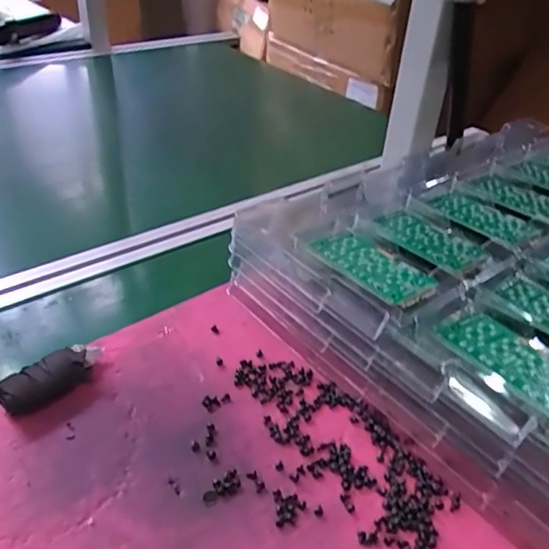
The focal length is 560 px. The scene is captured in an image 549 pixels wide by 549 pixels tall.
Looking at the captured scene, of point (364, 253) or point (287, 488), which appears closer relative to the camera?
point (287, 488)

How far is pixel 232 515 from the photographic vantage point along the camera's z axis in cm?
32.0

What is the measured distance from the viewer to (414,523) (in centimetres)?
32.0

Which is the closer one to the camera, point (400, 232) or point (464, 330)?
point (464, 330)

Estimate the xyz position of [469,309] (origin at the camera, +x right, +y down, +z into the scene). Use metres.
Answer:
(0.135, 0.024, 0.387)

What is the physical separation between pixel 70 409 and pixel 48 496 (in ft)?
0.203

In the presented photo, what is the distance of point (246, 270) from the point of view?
18.23 inches

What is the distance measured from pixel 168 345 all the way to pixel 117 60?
2.907 feet

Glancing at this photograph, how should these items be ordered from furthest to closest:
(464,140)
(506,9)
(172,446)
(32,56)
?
(506,9) > (32,56) > (464,140) > (172,446)

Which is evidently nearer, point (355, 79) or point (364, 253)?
point (364, 253)

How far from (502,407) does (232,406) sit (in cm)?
17.1

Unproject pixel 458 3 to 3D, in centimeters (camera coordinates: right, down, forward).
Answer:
(18.3, -27.0, 55.1)

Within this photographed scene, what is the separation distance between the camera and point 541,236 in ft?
1.546

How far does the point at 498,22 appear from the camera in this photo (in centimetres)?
158.4

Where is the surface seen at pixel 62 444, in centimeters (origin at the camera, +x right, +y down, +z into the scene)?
(-13.3, 10.7, 34.9)

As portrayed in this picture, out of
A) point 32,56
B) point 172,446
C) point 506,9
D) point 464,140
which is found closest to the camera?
point 172,446

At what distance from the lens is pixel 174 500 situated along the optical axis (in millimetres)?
324

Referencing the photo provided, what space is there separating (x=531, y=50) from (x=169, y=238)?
5.349 ft

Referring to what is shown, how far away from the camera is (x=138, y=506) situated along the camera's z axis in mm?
320

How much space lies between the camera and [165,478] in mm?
333

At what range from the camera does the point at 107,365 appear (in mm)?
398

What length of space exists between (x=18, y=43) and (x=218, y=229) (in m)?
0.756

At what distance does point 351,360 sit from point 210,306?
134 millimetres
